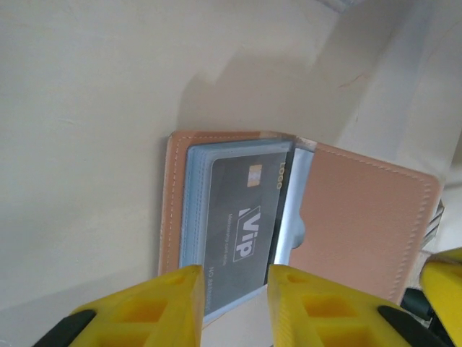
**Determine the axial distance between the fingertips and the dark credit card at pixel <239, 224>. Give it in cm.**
Measured along the approach axis, the fingertips are short of the dark credit card at pixel <239, 224> by 4.8 cm.

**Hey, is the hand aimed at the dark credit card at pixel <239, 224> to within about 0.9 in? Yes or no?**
yes

